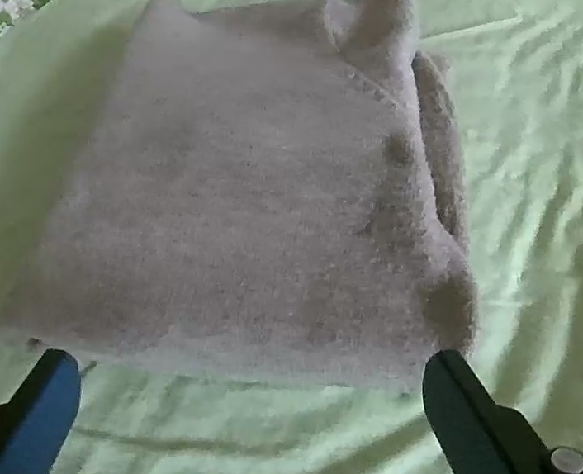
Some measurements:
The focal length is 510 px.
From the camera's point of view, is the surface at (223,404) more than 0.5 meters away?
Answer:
nope
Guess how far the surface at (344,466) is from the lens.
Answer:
approximately 0.196 meters
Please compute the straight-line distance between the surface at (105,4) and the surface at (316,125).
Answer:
approximately 0.373 meters
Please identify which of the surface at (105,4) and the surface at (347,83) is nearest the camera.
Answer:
the surface at (347,83)
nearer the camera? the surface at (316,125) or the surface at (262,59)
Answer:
the surface at (316,125)
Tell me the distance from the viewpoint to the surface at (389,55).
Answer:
approximately 0.265 meters
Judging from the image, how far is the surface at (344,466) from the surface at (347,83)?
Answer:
approximately 0.183 meters
